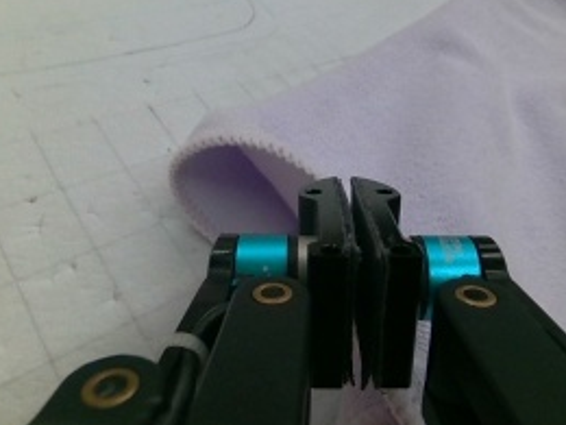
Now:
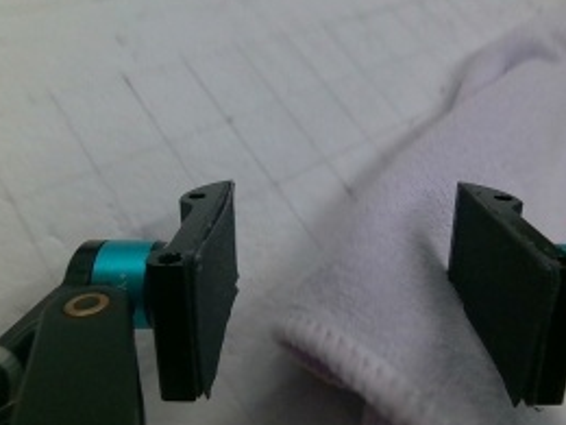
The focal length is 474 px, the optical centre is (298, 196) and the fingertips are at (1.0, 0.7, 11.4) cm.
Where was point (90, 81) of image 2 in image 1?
[123, 110]
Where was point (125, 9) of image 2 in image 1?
[151, 61]
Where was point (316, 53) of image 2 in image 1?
[305, 85]
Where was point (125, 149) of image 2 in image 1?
[148, 155]
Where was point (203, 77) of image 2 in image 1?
[211, 105]
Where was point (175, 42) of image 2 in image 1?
[189, 82]
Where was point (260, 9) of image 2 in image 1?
[258, 57]
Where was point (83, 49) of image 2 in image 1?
[119, 88]
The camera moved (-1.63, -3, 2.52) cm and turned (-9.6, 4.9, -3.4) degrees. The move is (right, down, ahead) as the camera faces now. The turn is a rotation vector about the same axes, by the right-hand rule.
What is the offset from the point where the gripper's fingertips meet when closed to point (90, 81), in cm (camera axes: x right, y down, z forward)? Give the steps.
In image 1: (123, 110)
Lens distortion: small
Without the rotation = (123, 110) rotated by (9.6, -4.9, 3.4) degrees = (74, 7)
Shift in y = 7 − 81 = -74 px
Pixels from centre = 7 − 196 = -189 px
Depth = (focal length × move down − pixels from centre × move ahead) ÷ shift = (474 × (-3) − (-189) × 2.52) ÷ (-74) = (-1422 − (-476.28)) ÷ (-74) = -945.72 ÷ (-74) = 12.8 cm
Right of the camera = (x − centre x) × depth ÷ focal length = (90 − 298) × 12.8 ÷ 474 = -5.6 cm
Down from the camera = (y − centre y) × depth ÷ focal length = (81 − 196) × 12.8 ÷ 474 = -3.1 cm
Offset = (right, down, depth) − fingertips = (-5.6, -3.1, 12.8) − (1.0, 0.7, 11.4) = (-6.6, -3.8, 1.4) cm
Between the fingers? no
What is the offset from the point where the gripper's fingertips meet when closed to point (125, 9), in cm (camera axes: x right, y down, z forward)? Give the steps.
In image 1: (151, 61)
Lens distortion: small
Without the rotation = (151, 61) rotated by (9.6, -4.9, 3.4) degrees = (105, -47)
Shift in y = -47 − 9 = -56 px
Pixels from centre = -47 − 196 = -243 px
Depth = (focal length × move down − pixels from centre × move ahead) ÷ shift = (474 × (-3) − (-243) × 2.52) ÷ (-56) = (-1422 − (-612.36)) ÷ (-56) = -809.64 ÷ (-56) = 14.5 cm
Right of the camera = (x − centre x) × depth ÷ focal length = (125 − 298) × 14.5 ÷ 474 = -5.3 cm
Down from the camera = (y − centre y) × depth ÷ focal length = (9 − 196) × 14.5 ÷ 474 = -5.7 cm
Offset = (right, down, depth) − fingertips = (-5.3, -5.7, 14.5) − (1.0, 0.7, 11.4) = (-6.3, -6.4, 3.1) cm
Between the fingers? no
